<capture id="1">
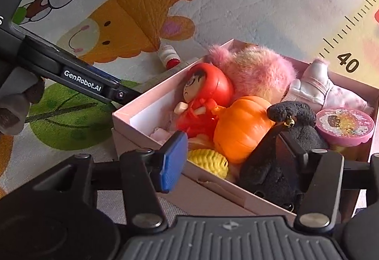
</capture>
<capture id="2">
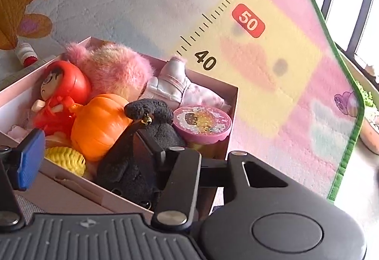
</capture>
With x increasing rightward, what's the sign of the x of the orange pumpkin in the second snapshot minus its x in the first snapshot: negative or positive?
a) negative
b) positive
a
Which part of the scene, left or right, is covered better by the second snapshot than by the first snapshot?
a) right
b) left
a
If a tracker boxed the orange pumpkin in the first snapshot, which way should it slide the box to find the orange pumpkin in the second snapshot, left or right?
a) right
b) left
b
